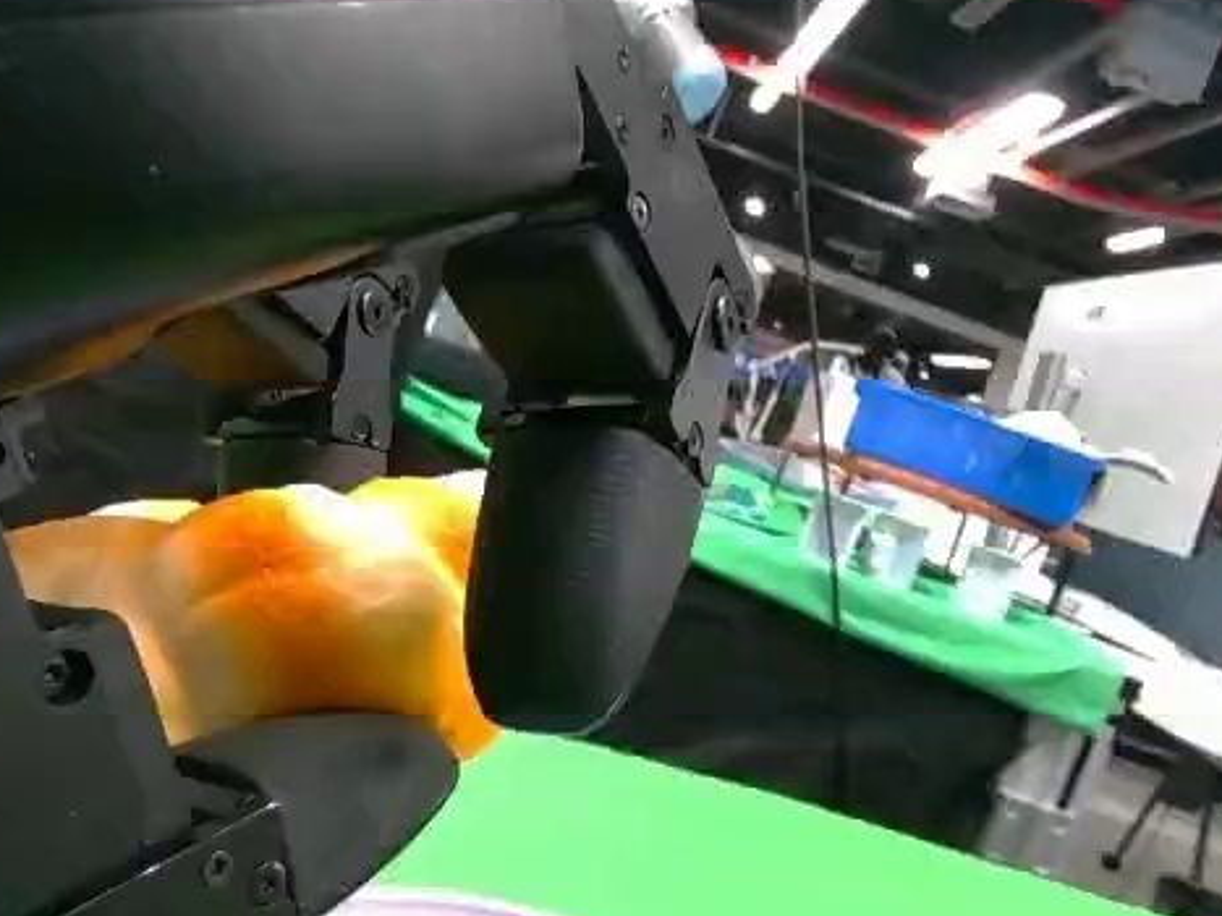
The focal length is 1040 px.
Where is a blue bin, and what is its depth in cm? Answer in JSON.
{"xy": [922, 435], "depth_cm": 99.7}
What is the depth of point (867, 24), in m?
5.590
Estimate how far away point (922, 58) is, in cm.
570.1
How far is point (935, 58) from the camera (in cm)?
564.1
